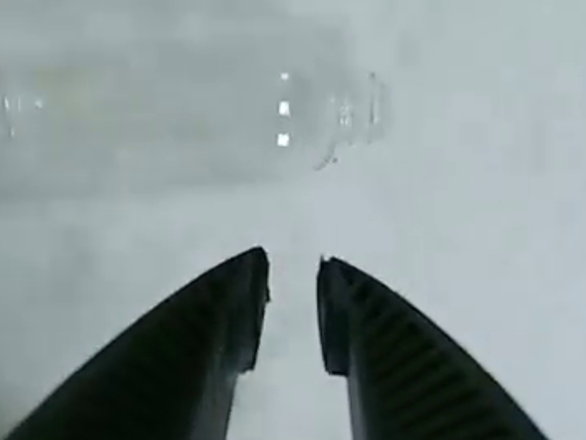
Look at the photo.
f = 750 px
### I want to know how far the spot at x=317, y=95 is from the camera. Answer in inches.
roughly 8.5 in

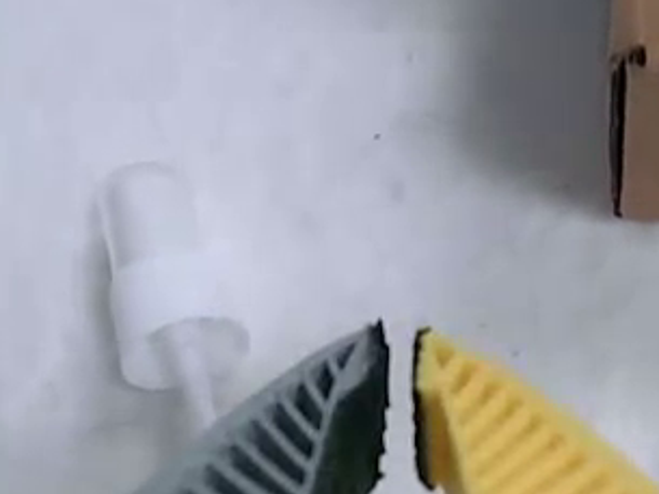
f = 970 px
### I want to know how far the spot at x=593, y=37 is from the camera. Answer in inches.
roughly 7.9 in

